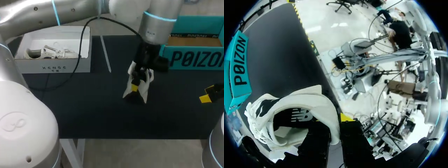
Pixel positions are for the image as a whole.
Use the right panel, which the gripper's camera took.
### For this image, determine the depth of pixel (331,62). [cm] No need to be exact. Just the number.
101

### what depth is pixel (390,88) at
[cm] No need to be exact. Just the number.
163

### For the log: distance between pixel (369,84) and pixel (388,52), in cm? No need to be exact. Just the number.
185

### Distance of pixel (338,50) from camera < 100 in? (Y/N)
Y

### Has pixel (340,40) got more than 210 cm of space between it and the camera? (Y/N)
N

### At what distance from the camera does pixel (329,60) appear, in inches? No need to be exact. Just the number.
40

